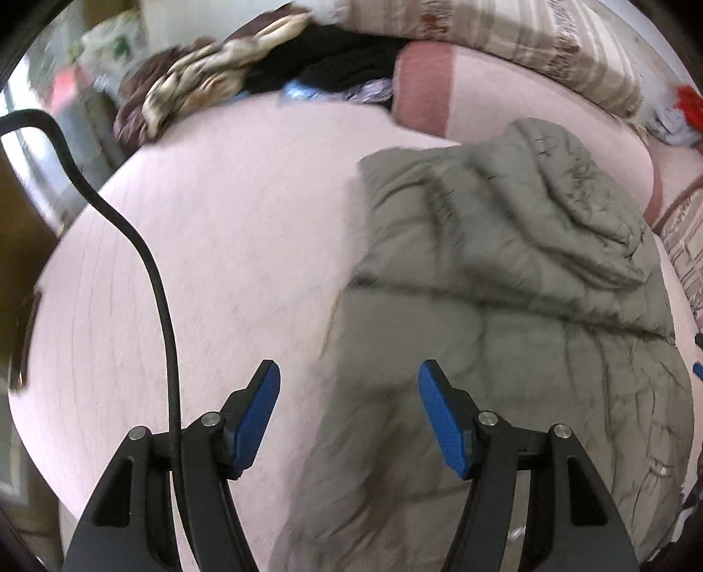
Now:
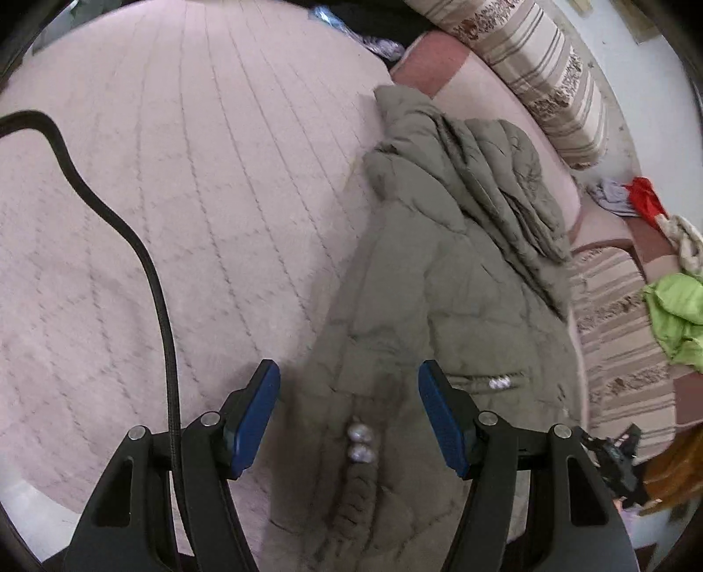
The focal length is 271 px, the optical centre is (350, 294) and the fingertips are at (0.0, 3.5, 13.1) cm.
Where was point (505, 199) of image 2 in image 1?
[544, 258]
